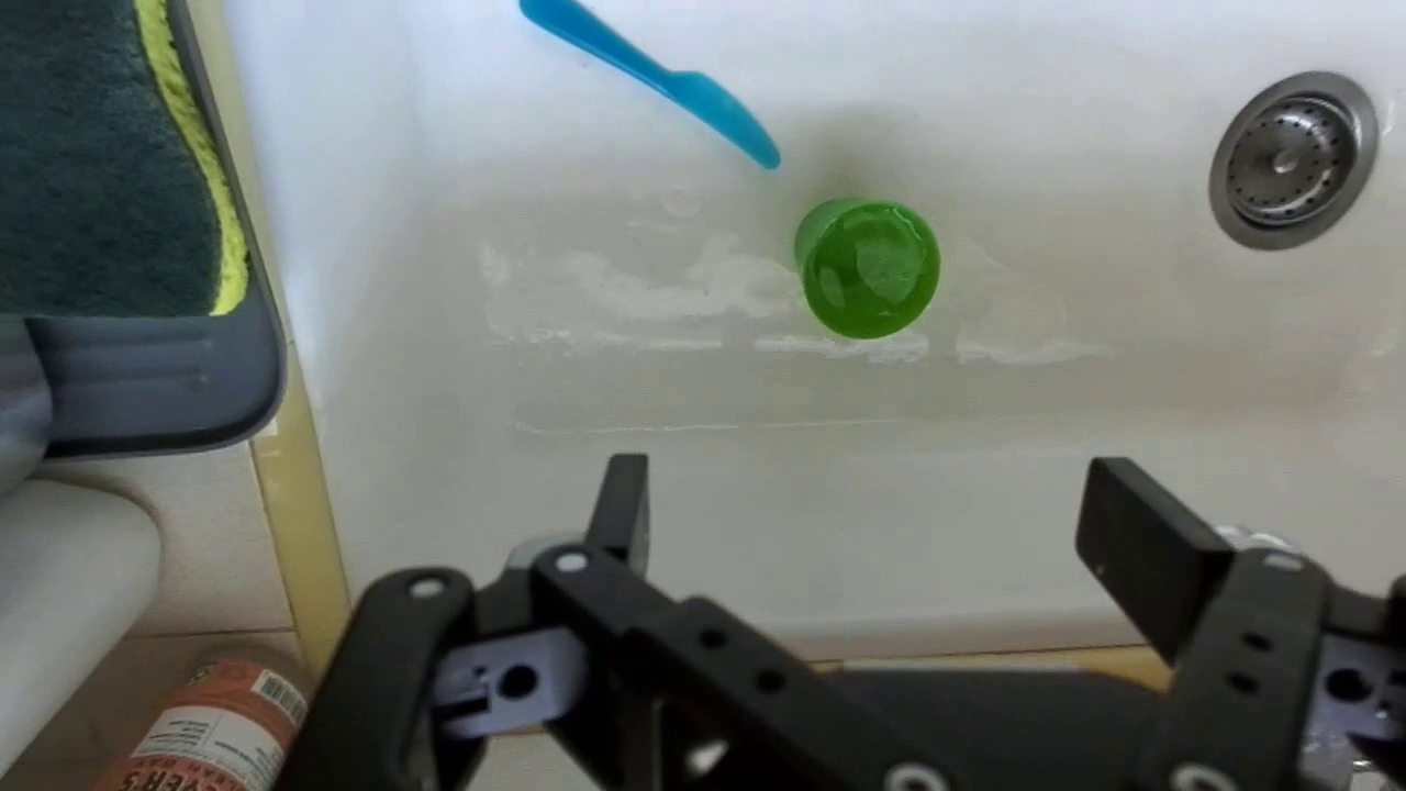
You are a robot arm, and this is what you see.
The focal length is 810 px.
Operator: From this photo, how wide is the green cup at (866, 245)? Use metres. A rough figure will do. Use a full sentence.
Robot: The true width of the green cup at (866, 245) is 0.08 metres.
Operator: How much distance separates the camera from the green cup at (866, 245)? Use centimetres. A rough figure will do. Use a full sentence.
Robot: The distance from the camera to the green cup at (866, 245) is 45 centimetres.
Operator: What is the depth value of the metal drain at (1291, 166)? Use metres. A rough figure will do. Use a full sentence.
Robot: From where the picture was taken, the metal drain at (1291, 166) is about 0.52 metres away.
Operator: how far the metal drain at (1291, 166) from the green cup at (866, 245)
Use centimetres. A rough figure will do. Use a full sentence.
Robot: The estimated distance from the green cup at (866, 245) to the metal drain at (1291, 166) is 30 centimetres.
